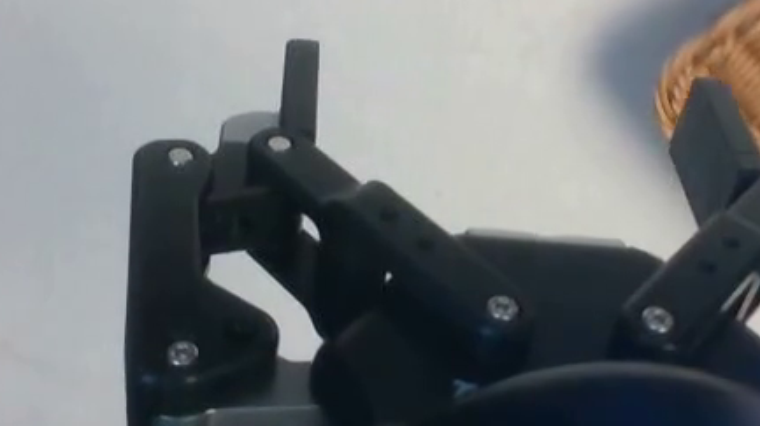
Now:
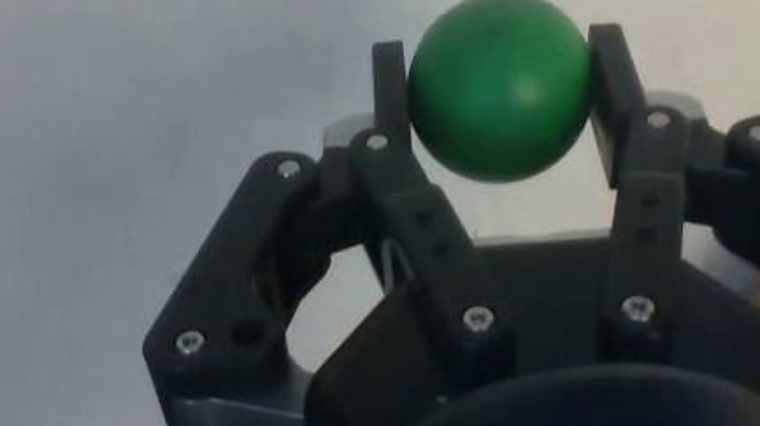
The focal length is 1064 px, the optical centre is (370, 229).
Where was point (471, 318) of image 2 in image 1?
moved
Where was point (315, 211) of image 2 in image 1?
moved
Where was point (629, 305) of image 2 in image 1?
moved
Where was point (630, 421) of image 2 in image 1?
on the gripper
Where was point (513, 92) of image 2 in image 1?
out of view
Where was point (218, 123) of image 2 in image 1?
out of view
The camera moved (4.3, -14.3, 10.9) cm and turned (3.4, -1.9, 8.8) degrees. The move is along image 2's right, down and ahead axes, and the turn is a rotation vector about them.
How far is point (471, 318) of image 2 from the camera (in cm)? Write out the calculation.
Match in image 1: it moved, so can't triangulate
Depth ≈ 13.5 cm
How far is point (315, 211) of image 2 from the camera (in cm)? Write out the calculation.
Match in image 1: it moved, so can't triangulate
Depth ≈ 18.1 cm
